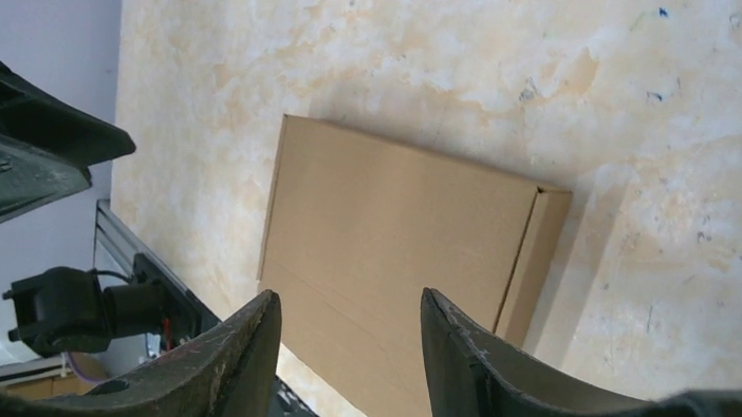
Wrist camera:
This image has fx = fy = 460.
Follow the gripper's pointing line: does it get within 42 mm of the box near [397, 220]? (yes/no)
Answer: No.
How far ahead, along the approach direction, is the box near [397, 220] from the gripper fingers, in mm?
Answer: 89 mm.
